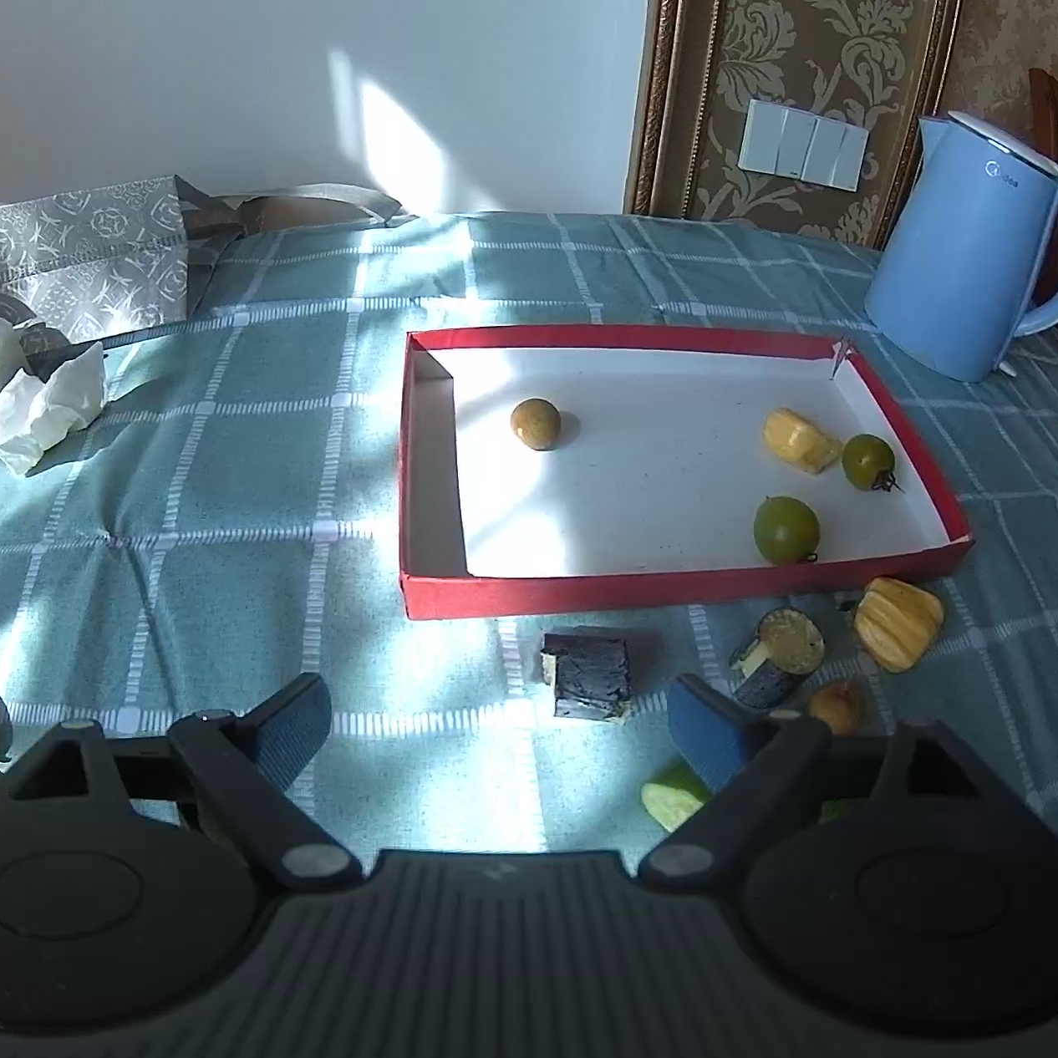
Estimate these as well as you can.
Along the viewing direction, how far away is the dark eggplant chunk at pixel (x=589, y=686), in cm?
23.2 cm.
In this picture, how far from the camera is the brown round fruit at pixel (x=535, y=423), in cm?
33.1 cm.
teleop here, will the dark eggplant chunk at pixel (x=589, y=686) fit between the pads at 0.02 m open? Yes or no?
No.
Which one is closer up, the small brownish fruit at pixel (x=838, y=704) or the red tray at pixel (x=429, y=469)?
The small brownish fruit.
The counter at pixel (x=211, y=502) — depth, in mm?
316 mm.
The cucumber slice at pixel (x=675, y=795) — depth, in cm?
20.7 cm.
